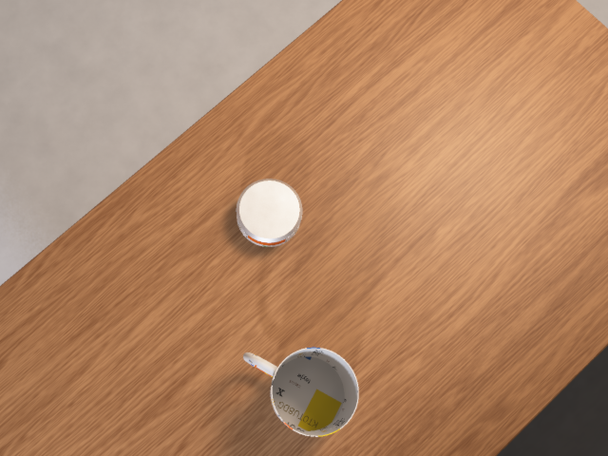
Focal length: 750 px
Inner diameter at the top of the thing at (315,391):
4 inches
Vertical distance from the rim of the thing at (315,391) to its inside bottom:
4 inches
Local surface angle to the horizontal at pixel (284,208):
0 deg
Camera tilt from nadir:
14 deg
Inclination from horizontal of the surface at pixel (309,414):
0 deg
